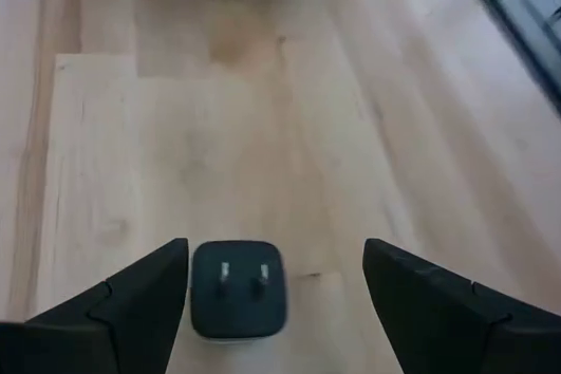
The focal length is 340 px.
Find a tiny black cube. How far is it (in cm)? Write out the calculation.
Location: (236, 302)
Opposite edges: (238, 240), (238, 338)
Apparent size = 338 − 240 = 98 px
Actual size ≈ 3.2 cm
Depth = focal length × actual size / apparent size = 340 × 3.2 / 98 = 11.1 cm
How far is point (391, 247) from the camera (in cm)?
9.8
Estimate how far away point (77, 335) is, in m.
0.048
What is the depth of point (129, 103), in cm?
18.6
